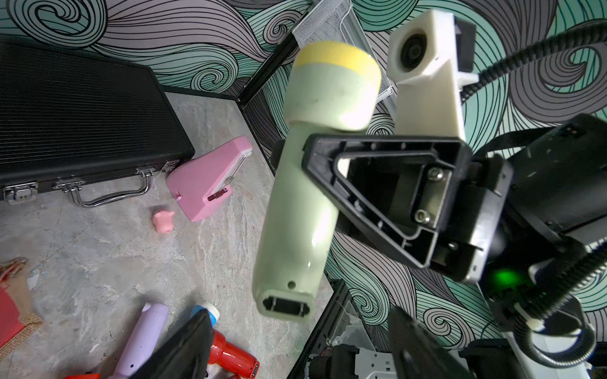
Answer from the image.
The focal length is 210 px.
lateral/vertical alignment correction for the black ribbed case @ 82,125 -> Needs 0.338 m to the left and 0.028 m up to point at the black ribbed case.
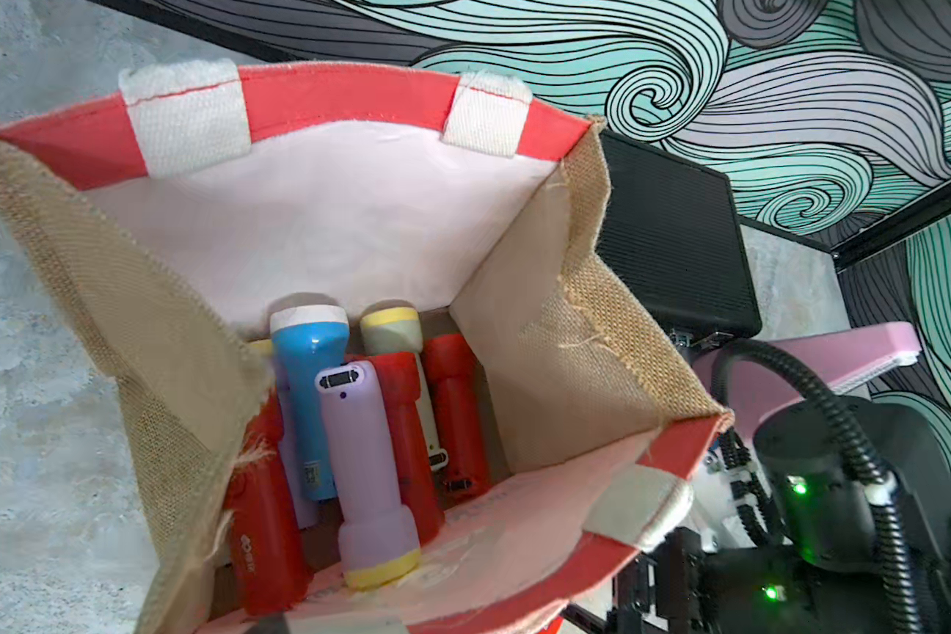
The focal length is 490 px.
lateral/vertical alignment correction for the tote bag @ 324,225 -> Needs 0.119 m to the left and 0.018 m up to point at the tote bag @ 324,225.
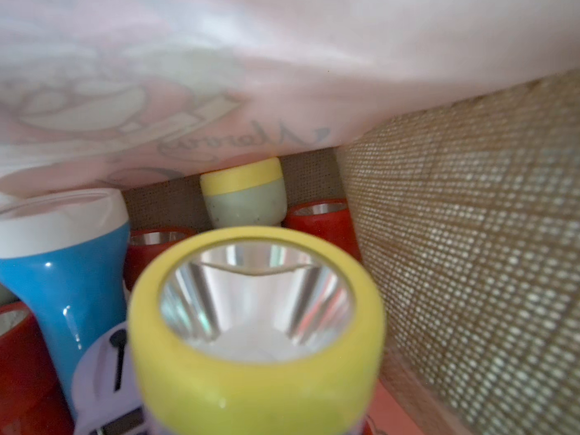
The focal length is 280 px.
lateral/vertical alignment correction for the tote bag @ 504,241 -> Needs 0.059 m to the right and 0.054 m up to point at the tote bag @ 504,241.
